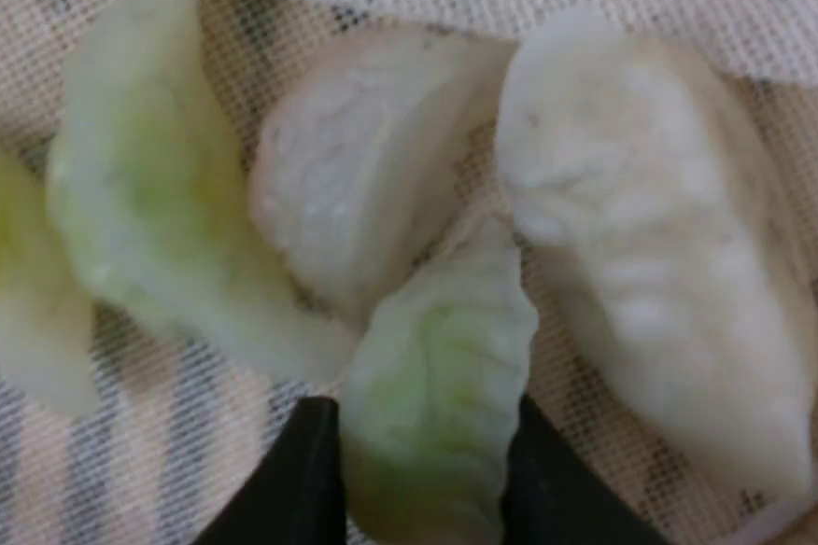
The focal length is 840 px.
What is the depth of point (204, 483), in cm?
12.6
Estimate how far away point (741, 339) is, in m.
0.11
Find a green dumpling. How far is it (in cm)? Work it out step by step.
Location: (434, 394)
Edge pixels: (348, 373), (519, 401)
Size in pixels = sqrt((519 - 348)^2 + (401 - 373)^2) = 173 px
Real size ≈ 2.0 cm
Depth = focal length * real size / size in pixels = 840 * 2.0 / 173 = 9.7 cm
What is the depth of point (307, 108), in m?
0.11
